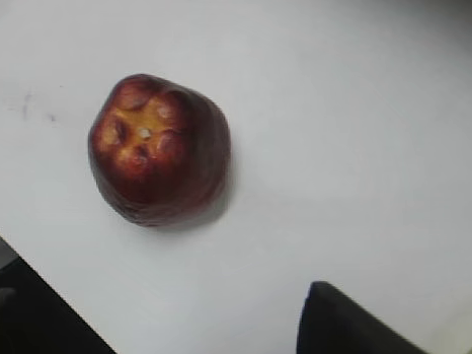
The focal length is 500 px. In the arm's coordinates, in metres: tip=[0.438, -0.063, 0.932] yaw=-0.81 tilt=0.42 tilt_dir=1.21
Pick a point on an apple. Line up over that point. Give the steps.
Apple: pixel (159, 137)
Spot straight below the gripper: (210, 254)
Gap right in the picture ≈ -0.016 m
Gap up in the picture ≈ 0.056 m
Picture right, in the arm's axes = (cos(yaw), sin(yaw)) = (cos(-0.81), sin(-0.81)) = (0.689, -0.724)
Picture up, in the arm's axes = (-sin(yaw), cos(yaw)) = (0.724, 0.689)
Move = gap right × picture right + gap up × picture up = -0.016 × (0.689, -0.724) + 0.056 × (0.724, 0.689) = (0.030, 0.050) m
New position = tip + move = (0.438, -0.063) + (0.030, 0.050) = (0.468, -0.013) m
Distance to move = √(0.030² + 0.050²) = 0.058 m
Lined up before the move (within 0.02 m)? 0.058 ≥ 0.02, so no
